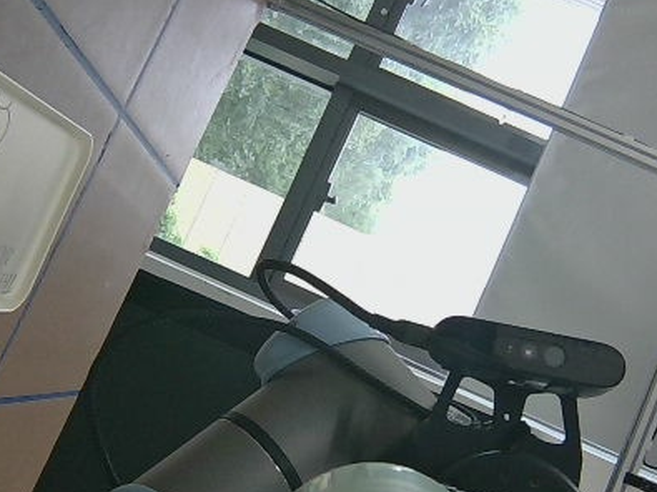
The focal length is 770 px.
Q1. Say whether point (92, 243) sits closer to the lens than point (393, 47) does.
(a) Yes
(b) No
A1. a

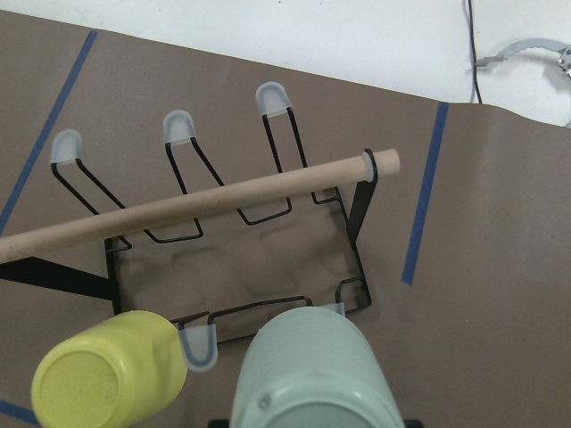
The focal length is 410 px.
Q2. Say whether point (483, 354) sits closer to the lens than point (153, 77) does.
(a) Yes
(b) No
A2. a

